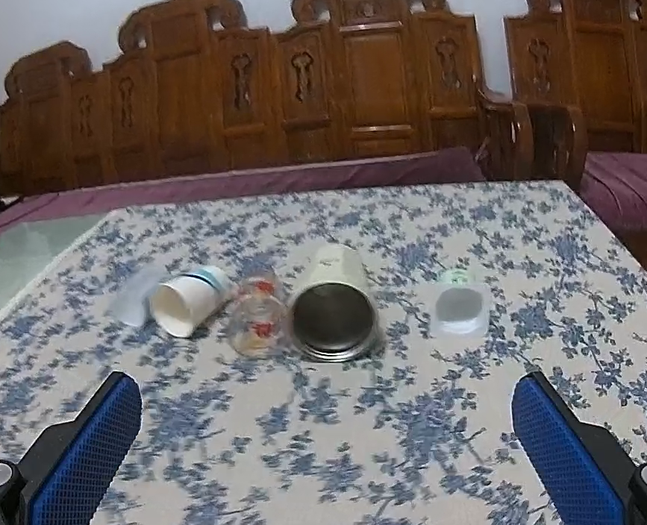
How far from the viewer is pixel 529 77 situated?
53.19 inches

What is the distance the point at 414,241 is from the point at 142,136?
135.6 centimetres

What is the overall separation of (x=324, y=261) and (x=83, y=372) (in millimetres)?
316

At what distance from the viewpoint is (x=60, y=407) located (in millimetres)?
429

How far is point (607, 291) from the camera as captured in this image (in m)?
0.498

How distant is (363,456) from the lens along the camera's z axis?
35.5 centimetres

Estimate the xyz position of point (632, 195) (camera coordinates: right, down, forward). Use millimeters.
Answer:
(752, -160, 928)

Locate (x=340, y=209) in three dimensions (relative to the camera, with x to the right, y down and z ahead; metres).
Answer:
(0.031, -0.097, 0.830)

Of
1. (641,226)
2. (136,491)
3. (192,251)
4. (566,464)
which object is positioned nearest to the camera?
(566,464)

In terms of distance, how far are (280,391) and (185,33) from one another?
1518mm

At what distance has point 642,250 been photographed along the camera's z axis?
90.1cm

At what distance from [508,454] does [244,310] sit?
0.972 ft

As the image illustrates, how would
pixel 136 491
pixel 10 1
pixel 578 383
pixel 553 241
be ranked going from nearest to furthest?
pixel 136 491, pixel 578 383, pixel 553 241, pixel 10 1

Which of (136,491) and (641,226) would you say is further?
(641,226)

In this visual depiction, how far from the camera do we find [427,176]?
1.267 metres

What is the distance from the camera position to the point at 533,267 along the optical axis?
0.575 metres

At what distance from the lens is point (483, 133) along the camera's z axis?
1354 mm

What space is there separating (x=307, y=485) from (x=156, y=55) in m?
1.669

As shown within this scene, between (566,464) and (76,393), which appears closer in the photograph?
(566,464)

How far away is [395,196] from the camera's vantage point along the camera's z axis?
857 mm

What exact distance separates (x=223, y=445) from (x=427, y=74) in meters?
1.362

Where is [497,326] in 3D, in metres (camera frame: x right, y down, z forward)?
(0.192, 0.071, 0.479)

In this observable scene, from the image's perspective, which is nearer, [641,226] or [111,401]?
[111,401]
